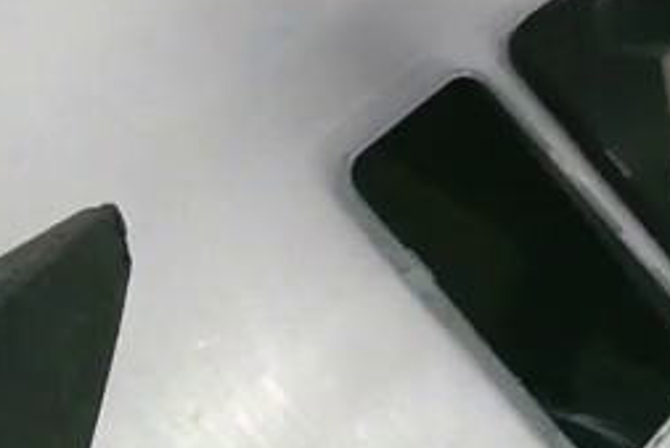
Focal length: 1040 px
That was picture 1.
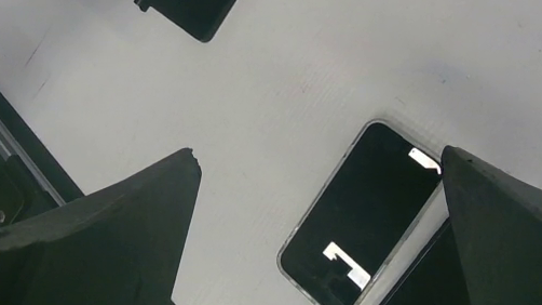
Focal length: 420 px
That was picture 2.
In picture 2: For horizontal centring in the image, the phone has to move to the left.
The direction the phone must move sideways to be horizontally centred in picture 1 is left.
